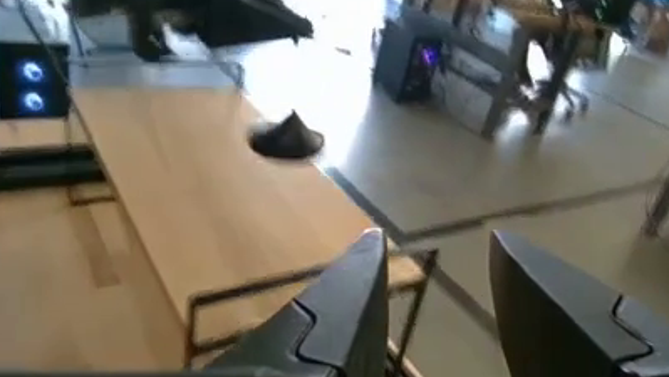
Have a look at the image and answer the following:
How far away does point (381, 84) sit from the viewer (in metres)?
3.81

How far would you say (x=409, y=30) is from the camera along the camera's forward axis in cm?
350.5

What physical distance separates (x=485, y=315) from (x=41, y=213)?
163.9 cm

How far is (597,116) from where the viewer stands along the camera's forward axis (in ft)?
14.35

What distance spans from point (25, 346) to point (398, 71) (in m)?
3.33

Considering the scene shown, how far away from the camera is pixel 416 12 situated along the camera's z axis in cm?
374.5

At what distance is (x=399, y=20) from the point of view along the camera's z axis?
11.840ft

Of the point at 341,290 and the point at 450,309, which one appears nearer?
the point at 341,290

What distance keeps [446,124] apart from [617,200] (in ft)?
3.84

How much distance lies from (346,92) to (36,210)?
3.19 meters

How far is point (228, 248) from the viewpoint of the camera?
44.1 centimetres

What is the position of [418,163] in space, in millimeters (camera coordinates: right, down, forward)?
(471, -142, 3003)

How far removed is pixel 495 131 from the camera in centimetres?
363.6

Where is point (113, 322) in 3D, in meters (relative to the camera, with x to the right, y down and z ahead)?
(-0.208, 0.127, 0.551)

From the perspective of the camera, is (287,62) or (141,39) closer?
(141,39)

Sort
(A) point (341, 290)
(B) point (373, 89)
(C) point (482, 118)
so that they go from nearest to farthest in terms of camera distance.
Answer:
(A) point (341, 290)
(C) point (482, 118)
(B) point (373, 89)

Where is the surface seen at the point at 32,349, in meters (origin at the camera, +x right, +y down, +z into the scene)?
(-0.260, 0.139, 0.511)

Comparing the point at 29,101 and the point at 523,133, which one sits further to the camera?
the point at 523,133

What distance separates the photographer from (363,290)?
0.08 metres

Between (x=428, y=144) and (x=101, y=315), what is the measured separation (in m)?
2.82

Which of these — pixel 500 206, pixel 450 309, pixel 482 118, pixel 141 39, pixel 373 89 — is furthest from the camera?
pixel 373 89

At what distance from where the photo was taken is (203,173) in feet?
1.74

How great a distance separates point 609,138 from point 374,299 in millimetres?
4468
